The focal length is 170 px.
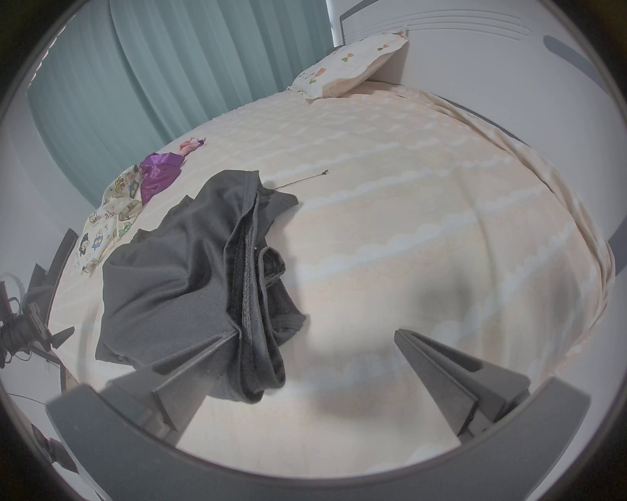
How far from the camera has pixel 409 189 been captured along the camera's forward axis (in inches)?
6.28

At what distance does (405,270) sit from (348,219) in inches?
2.66

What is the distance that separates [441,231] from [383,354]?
112 millimetres

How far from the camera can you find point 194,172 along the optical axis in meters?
0.311

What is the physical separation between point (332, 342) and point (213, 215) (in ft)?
0.480

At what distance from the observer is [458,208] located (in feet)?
0.439

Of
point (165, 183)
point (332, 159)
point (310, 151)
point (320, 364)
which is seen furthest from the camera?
point (165, 183)

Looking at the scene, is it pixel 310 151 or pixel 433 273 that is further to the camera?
pixel 310 151

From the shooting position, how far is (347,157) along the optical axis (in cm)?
21.3

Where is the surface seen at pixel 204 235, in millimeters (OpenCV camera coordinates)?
(-95, -13, 132)

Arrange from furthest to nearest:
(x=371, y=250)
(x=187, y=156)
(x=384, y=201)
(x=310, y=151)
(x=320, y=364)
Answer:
(x=187, y=156) → (x=310, y=151) → (x=384, y=201) → (x=371, y=250) → (x=320, y=364)

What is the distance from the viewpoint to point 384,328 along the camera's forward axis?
9.9 centimetres

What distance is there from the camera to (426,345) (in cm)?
6.3

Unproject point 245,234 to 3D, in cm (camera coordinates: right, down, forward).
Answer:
(-5.5, -1.4, 13.4)

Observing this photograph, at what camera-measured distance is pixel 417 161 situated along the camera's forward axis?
184 millimetres

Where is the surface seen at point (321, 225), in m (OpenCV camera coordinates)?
(0.008, -0.023, 0.155)

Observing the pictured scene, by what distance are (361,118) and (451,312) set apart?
0.384 metres

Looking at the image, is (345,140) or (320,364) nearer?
(320,364)

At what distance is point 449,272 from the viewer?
0.107m

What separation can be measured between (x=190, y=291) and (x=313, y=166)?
0.204 meters

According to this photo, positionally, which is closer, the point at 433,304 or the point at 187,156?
the point at 433,304

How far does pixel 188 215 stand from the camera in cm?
14.1

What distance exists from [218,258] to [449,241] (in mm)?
192
